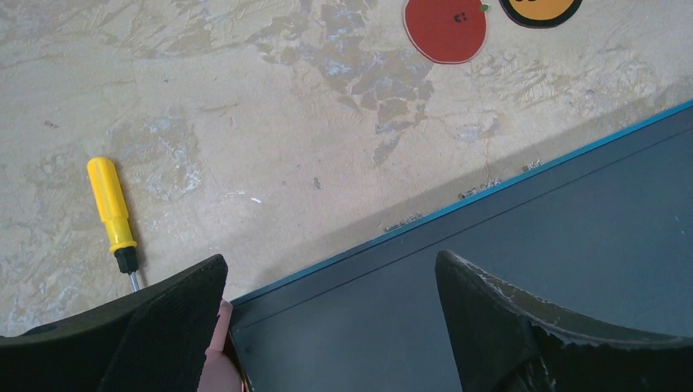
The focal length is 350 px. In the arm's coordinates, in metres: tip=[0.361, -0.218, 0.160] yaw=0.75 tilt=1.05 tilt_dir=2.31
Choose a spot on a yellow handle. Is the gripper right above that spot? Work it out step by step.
Yellow handle: at (107, 189)
Spot straight below the gripper: (338, 265)
Gap right in the picture: about -0.187 m
Gap up in the picture: about 0.060 m
Picture right, in the arm's axes = (cos(yaw), sin(yaw)) = (cos(0.75), sin(0.75)) = (0.732, 0.682)
Picture up, in the arm's axes = (-sin(yaw), cos(yaw)) = (-0.682, 0.732)
Move = gap right * picture right + gap up * picture up = -0.187 * (0.732, 0.682) + 0.060 * (-0.682, 0.732) = (-0.178, -0.084) m
New position = tip + move = (0.361, -0.218) + (-0.178, -0.084) = (0.183, -0.302) m
Length of the move = sqrt((-0.178)^2 + (-0.084)^2) = 0.197 m
Lined up (within 0.02 m)? 0.197 >= 0.02, so no
